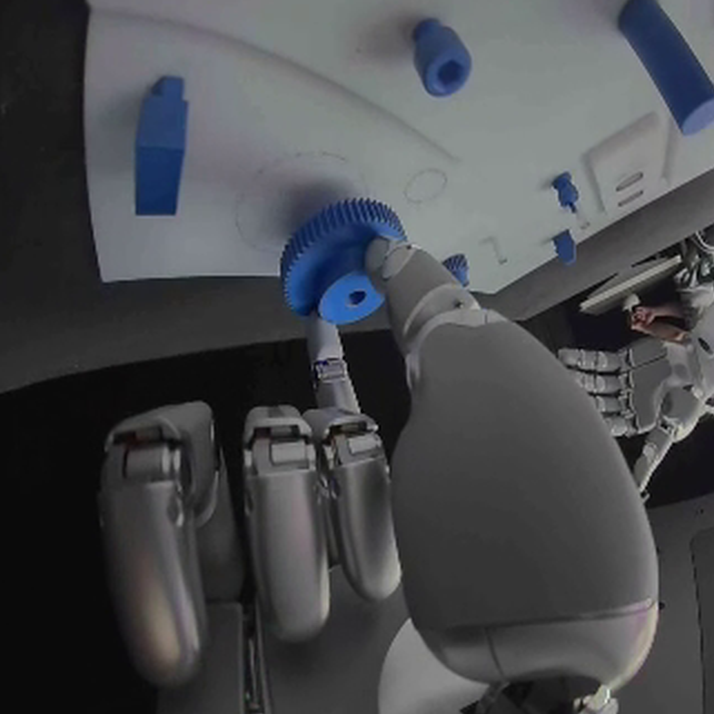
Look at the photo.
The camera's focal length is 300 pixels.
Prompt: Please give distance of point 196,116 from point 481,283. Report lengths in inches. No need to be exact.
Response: 12

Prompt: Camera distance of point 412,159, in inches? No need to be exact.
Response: 5

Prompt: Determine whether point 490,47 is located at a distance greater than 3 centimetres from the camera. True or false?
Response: True.

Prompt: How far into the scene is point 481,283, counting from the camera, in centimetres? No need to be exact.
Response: 31

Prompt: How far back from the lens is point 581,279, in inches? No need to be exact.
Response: 17

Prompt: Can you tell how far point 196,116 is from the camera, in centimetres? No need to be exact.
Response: 8

